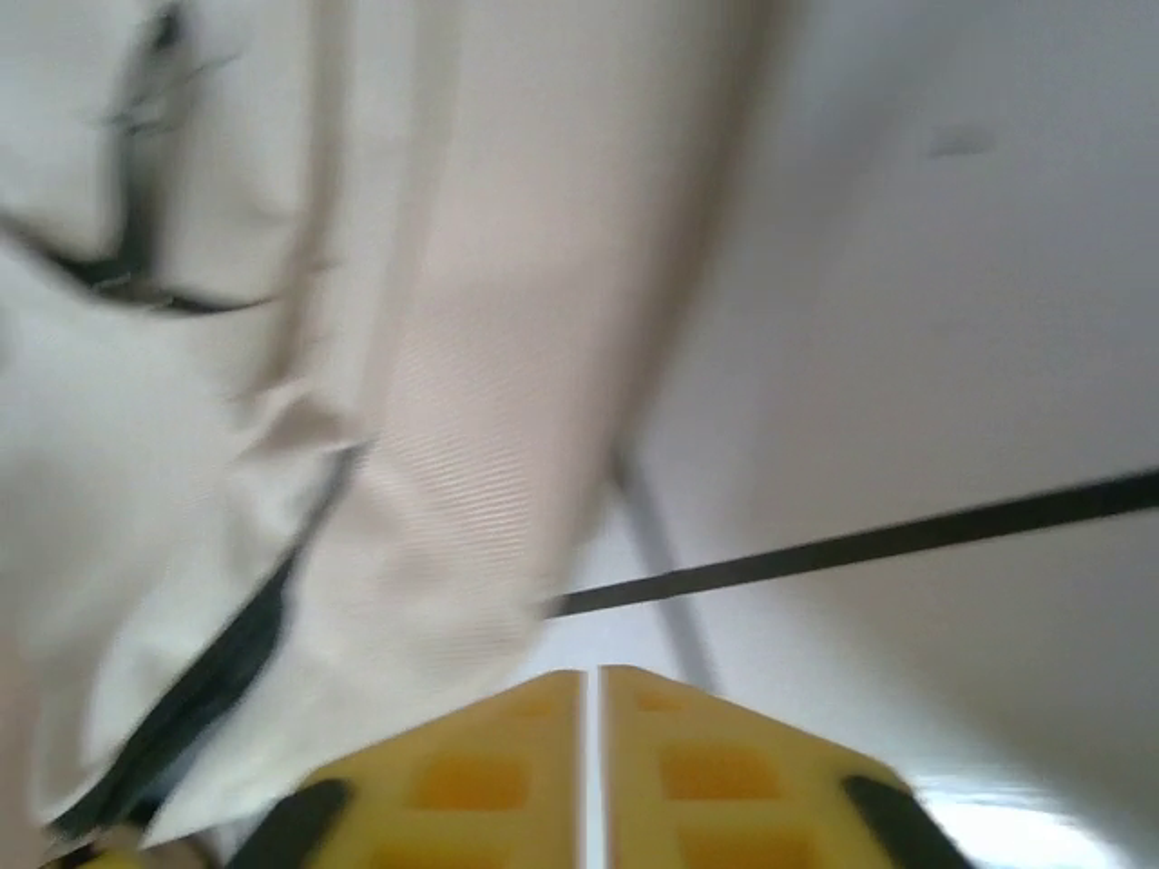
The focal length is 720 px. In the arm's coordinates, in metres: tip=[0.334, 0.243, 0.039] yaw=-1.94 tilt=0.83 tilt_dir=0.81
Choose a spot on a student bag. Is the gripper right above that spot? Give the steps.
Student bag: pixel (453, 417)
Spot straight below the gripper: (726, 633)
Offset right in the picture ≈ -0.045 m
Offset up in the picture ≈ 0.033 m
Picture right, in the arm's axes = (cos(yaw), sin(yaw)) = (cos(-1.94), sin(-1.94)) = (-0.361, -0.933)
Picture up, in the arm's axes = (-sin(yaw), cos(yaw)) = (0.933, -0.361)
Move = offset right × picture right + offset up × picture up = -0.045 × (-0.361, -0.933) + 0.033 × (0.933, -0.361) = (0.047, 0.030) m
New position = tip + move = (0.334, 0.243) + (0.047, 0.030) = (0.381, 0.273) m
Length of the move = √(0.047² + 0.030²) = 0.056 m
Lined up (within 0.02 m)? 0.056 ≥ 0.02, so no
